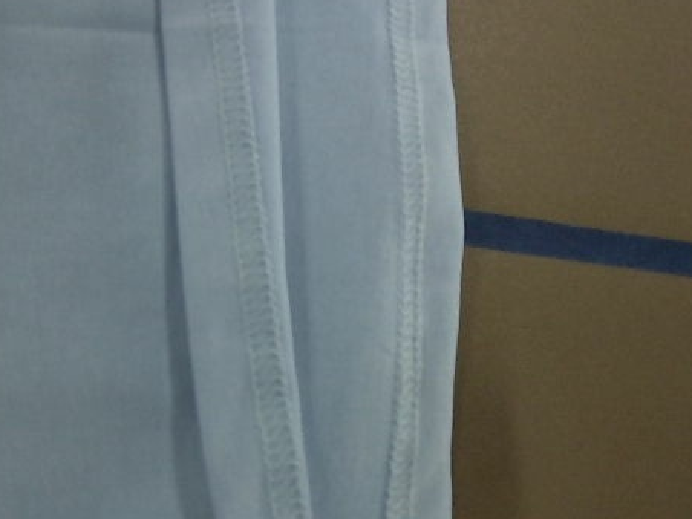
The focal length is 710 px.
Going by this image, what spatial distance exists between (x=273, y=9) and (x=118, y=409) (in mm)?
109

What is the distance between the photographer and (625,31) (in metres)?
0.211

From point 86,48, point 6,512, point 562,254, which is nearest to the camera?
point 6,512

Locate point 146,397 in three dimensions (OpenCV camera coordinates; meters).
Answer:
(-0.046, 0.032, 0.163)

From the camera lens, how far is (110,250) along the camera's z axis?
0.167 metres

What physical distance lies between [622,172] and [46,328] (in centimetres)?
15.8

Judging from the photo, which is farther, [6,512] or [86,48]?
[86,48]

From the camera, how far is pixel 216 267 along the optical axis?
6.76 inches

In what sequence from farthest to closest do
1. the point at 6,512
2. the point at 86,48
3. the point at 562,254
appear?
the point at 562,254
the point at 86,48
the point at 6,512

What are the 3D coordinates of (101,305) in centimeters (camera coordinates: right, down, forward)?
(-5.7, 1.1, 16.5)

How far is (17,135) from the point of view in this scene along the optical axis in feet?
0.544

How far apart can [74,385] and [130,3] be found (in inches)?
3.79

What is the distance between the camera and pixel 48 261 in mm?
163

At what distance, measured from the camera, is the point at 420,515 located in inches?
6.85

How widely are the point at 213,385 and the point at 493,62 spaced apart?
0.384 ft

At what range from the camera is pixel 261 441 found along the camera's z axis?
168 mm

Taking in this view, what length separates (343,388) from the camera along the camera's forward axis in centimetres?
17.4

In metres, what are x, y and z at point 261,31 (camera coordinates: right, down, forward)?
(-0.022, -0.060, 0.184)

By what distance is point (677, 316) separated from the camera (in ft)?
0.656

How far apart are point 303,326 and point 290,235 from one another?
0.076 feet

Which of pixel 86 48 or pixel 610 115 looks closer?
pixel 86 48

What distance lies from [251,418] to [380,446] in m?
0.032
